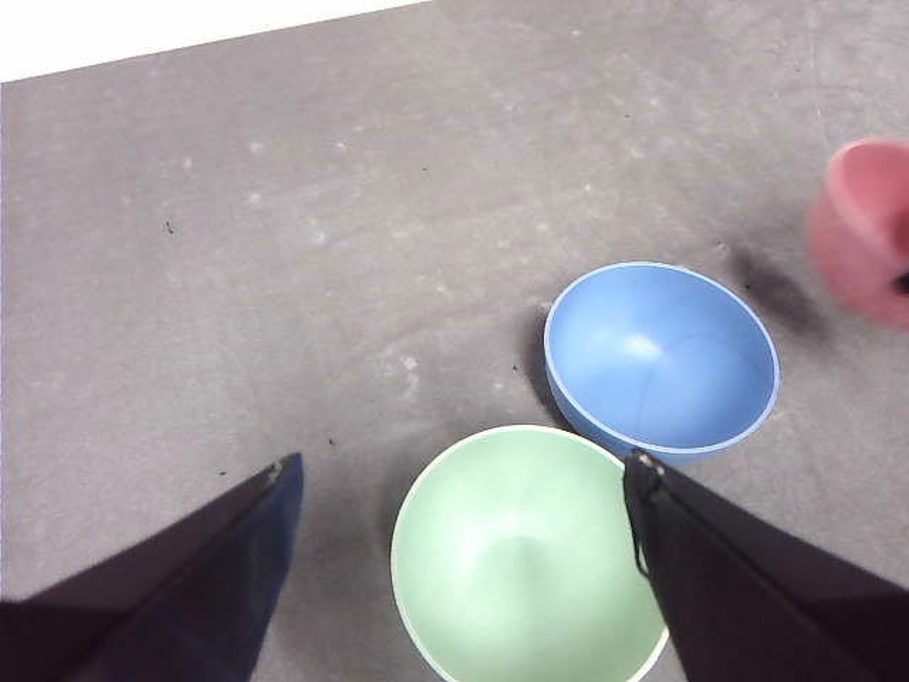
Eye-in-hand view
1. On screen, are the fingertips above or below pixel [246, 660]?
Above.
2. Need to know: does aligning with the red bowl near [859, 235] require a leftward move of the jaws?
No.
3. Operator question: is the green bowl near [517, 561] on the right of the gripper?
Yes.
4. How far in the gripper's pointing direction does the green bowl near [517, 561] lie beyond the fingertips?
0.209 m.
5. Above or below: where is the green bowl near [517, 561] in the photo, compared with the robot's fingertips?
Below.
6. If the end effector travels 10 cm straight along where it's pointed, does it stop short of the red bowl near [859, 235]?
Yes.
